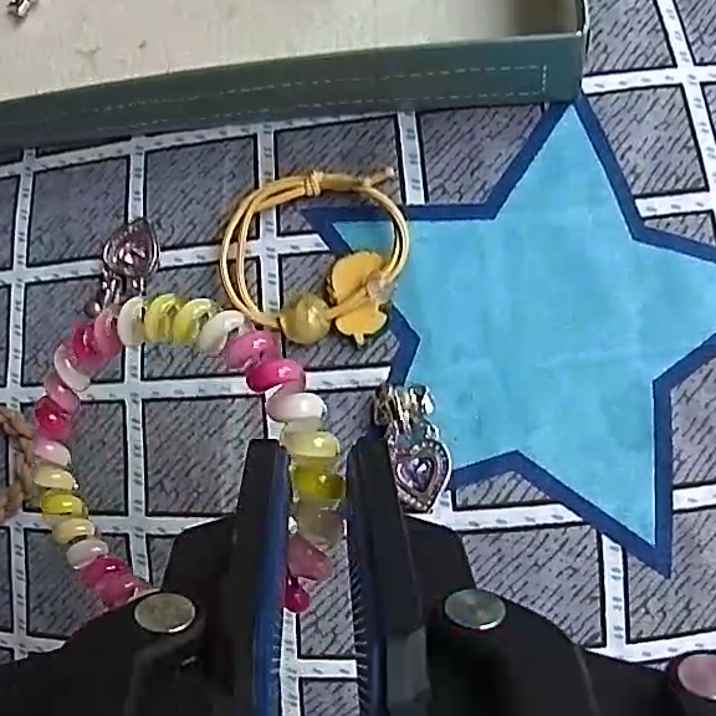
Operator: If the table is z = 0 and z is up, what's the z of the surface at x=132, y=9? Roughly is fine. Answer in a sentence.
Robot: Measured up from the table, the surface at x=132, y=9 is at 0 inches.
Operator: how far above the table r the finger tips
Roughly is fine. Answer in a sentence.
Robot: The fingertips are 3 inches off the table.
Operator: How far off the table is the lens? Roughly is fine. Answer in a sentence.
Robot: The lens's height over the table is 8 inches.
